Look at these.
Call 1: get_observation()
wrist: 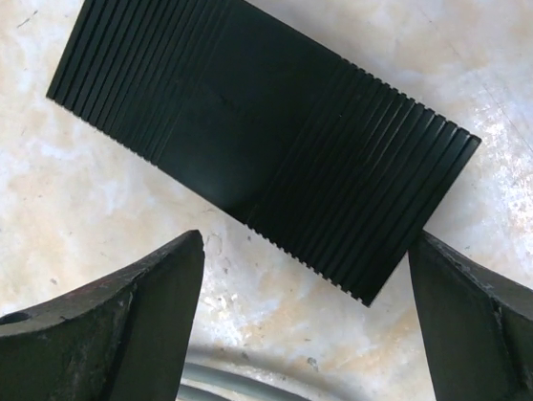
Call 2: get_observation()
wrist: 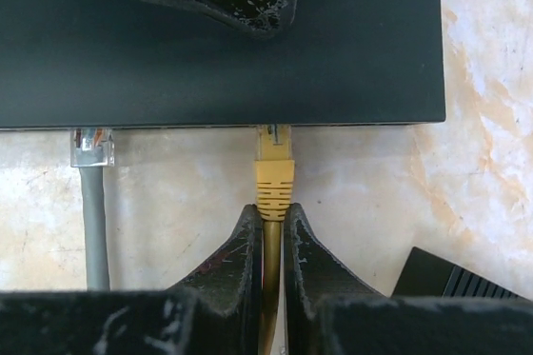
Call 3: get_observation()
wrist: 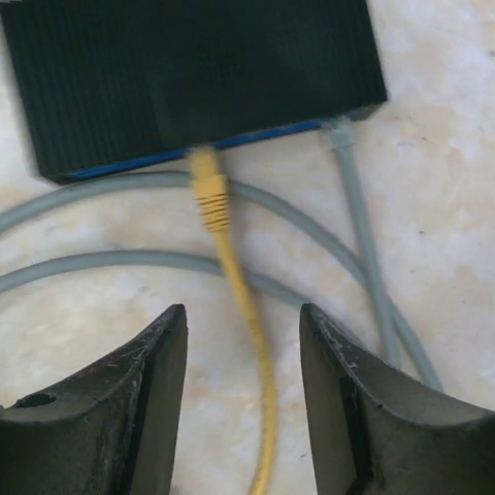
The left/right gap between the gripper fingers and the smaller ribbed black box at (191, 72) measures 20 millimeters to the left.
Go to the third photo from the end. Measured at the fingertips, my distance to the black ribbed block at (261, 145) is 37 millimeters.
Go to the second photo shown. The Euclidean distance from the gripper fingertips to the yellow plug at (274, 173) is 18 millimeters.
